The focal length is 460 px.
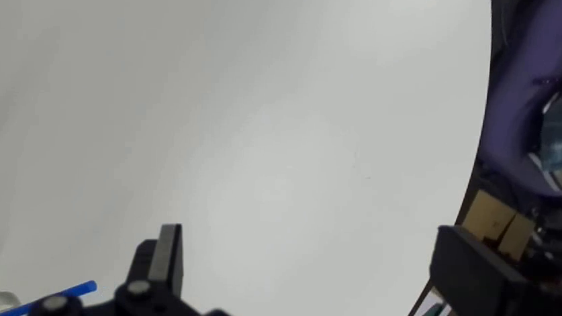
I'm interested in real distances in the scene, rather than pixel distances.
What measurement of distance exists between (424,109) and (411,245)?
0.761ft

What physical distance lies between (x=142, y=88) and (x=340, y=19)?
0.955ft

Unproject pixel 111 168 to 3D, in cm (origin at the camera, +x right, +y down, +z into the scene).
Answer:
(-19.9, 1.1, 51.7)

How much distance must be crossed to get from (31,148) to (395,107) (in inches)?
20.49

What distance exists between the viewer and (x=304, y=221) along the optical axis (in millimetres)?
687

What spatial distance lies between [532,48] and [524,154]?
0.256m

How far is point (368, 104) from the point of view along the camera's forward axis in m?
0.707

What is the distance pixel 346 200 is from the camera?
28.41 inches

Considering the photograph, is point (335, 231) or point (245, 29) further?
point (335, 231)

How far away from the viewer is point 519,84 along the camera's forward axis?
1206 mm

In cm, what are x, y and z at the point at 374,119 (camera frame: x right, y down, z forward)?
(13.6, -5.7, 71.9)

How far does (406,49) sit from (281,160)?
0.259 metres

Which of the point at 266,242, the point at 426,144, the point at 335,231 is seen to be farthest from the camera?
the point at 426,144

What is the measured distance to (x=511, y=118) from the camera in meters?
1.207

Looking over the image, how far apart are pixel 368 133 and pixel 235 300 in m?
0.317

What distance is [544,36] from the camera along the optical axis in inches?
47.85

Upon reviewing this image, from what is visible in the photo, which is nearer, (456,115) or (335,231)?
(335,231)

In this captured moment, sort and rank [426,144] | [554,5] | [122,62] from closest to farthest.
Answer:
1. [122,62]
2. [426,144]
3. [554,5]

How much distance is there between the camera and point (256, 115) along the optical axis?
0.609 m

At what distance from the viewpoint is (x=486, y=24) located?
0.805 meters

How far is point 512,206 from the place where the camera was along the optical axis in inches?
86.94

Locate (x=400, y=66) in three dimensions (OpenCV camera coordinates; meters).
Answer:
(0.174, -0.135, 0.726)

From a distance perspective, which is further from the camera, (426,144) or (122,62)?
(426,144)
